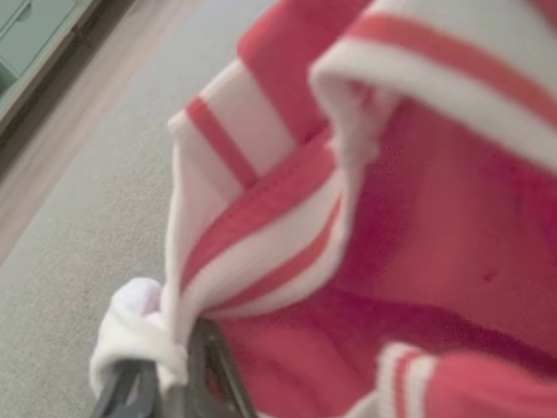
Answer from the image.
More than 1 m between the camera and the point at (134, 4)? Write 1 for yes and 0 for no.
1

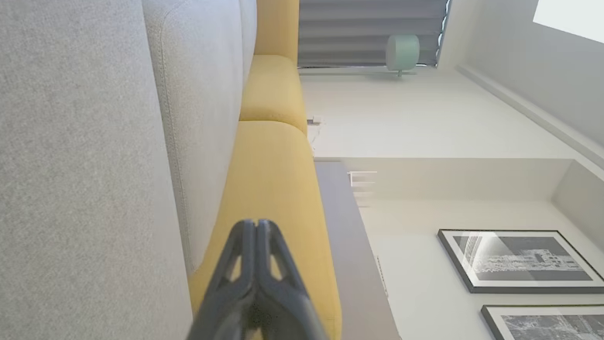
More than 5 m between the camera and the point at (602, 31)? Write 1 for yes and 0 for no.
0

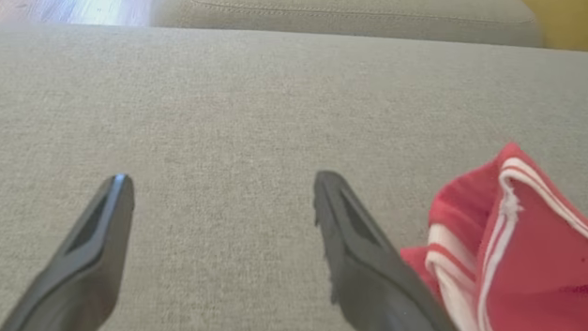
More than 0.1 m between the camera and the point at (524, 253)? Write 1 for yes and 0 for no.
1

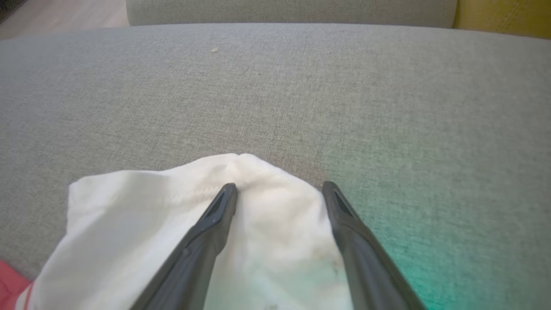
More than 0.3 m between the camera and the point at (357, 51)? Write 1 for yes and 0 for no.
0

